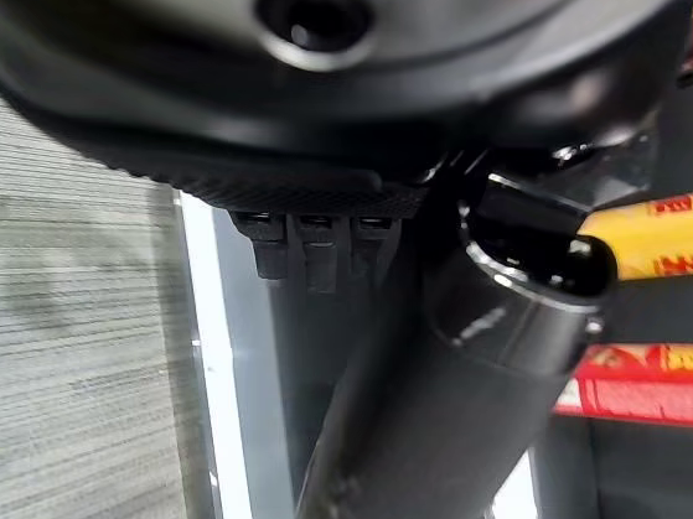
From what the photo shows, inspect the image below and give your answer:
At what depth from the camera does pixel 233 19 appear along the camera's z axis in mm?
48

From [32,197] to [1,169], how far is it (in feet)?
0.17

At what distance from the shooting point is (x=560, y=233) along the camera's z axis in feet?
0.25

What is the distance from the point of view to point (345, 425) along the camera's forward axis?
3.87 inches

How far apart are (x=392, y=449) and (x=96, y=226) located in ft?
2.23

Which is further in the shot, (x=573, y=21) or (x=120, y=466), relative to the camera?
(x=120, y=466)

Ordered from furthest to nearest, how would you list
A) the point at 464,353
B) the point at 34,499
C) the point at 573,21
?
the point at 34,499, the point at 464,353, the point at 573,21

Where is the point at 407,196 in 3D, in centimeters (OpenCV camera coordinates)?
(1.3, -1.3, 7.9)

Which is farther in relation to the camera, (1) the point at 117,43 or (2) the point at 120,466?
(2) the point at 120,466

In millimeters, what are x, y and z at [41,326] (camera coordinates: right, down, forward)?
(-446, 99, 569)

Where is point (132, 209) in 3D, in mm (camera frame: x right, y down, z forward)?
(-359, -82, 657)

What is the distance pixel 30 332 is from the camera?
0.56 m

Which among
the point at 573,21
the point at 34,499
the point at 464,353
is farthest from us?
the point at 34,499

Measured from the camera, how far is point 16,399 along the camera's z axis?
0.54m

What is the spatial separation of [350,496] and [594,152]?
0.318 feet

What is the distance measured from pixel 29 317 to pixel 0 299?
0.04m

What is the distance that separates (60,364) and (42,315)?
78mm

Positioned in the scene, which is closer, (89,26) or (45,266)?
(89,26)

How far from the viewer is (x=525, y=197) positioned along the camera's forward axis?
73 mm

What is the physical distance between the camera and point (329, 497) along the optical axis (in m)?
0.10

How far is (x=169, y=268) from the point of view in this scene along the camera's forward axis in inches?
26.83

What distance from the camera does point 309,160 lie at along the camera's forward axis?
0.06 meters

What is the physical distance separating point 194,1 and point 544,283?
0.07 meters
